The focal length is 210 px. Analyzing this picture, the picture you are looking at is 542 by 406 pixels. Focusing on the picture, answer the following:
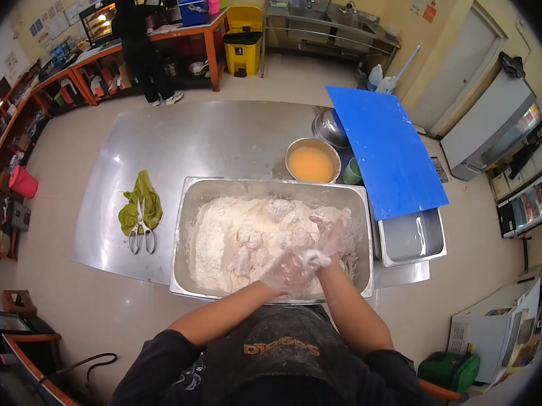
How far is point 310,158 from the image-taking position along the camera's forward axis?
0.667m

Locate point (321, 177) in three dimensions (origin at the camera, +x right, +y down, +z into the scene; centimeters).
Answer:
(16.4, -8.3, 66.4)

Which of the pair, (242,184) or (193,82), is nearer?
(242,184)

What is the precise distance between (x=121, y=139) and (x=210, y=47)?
144.7 centimetres

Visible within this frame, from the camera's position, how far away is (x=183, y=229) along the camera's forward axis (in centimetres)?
53.1

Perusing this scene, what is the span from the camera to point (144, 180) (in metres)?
0.670

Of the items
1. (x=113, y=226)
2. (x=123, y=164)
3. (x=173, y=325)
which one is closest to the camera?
(x=173, y=325)

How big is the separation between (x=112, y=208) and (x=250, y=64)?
219.7 centimetres

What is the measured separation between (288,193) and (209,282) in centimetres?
34.4

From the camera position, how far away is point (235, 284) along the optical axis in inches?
22.06

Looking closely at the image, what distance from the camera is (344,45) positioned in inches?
68.39

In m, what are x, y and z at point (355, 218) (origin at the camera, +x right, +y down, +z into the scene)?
(0.257, 0.047, 0.600)

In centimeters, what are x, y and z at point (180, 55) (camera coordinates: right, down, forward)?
(-104.9, -174.4, 182.9)

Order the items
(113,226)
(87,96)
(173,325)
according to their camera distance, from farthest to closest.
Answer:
(87,96) > (113,226) > (173,325)

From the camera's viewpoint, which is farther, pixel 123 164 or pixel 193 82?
pixel 193 82

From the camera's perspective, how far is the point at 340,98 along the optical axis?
0.732 meters

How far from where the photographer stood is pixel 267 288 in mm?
373

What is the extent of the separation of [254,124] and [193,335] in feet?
2.560

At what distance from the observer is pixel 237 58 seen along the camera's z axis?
1951 mm

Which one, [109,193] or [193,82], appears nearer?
[109,193]

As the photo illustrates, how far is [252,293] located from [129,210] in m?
0.547

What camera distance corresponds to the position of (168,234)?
0.637 meters

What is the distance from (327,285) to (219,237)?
311mm
